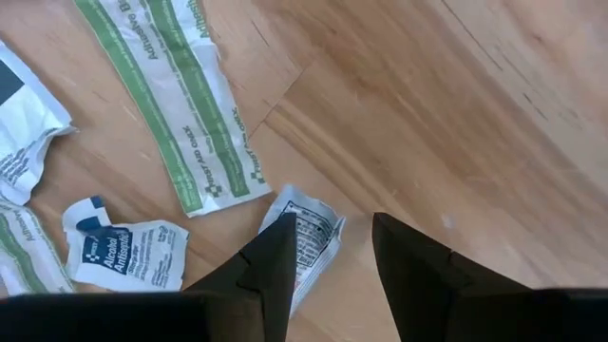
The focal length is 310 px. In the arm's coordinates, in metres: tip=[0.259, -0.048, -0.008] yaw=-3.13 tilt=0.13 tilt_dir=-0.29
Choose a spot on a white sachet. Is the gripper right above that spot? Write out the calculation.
White sachet: at (306, 237)
Going straight down, the gripper lands at: (340, 217)
Error right in the image ≈ -0.013 m
Error up in the image ≈ -0.008 m
Image right, in the arm's axes = (cos(yaw), sin(yaw)) = (cos(-3.13), sin(-3.13)) = (-1.000, -0.012)
Image up, in the arm's axes = (-sin(yaw), cos(yaw)) = (0.012, -1.000)
Move = error right * image right + error up * image up = -0.013 * (-1.000, -0.012) + (-0.008) * (0.012, -1.000) = (0.013, 0.008) m
Target = tip + move = (0.259, -0.048) + (0.013, 0.008) = (0.272, -0.040) m
Distance to move = sqrt(0.013^2 + 0.008^2) = 0.015 m
Lined up (within 0.02 m)? 0.015 < 0.02, so yes
